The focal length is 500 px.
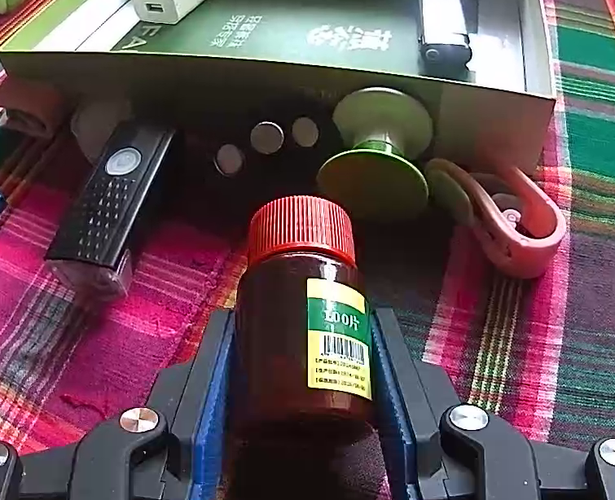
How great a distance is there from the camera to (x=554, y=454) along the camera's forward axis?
7.6 cm

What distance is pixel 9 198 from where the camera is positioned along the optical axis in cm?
18.8

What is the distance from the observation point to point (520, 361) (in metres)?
0.13

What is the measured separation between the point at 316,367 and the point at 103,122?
5.41 inches

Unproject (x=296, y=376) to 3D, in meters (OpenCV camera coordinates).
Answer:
(-0.002, 0.025, 0.095)

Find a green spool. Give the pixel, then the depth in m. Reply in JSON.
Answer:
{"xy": [374, 157], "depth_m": 0.137}

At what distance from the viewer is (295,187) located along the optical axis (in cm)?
15.8

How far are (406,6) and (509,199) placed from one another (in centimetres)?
14.5

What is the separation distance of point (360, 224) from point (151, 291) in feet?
0.23

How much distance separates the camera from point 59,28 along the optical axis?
0.750 ft

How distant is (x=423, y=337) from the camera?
0.455 feet

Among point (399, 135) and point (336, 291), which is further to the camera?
point (399, 135)

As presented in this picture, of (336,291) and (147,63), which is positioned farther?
(147,63)

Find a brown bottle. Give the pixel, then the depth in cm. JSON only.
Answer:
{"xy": [305, 336], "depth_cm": 10.0}

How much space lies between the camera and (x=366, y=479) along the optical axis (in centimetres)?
11.7

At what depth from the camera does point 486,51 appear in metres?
0.21

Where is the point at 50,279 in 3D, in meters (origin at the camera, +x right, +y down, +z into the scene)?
(-0.091, 0.012, 0.161)

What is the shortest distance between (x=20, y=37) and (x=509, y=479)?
261 millimetres

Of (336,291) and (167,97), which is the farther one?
(167,97)
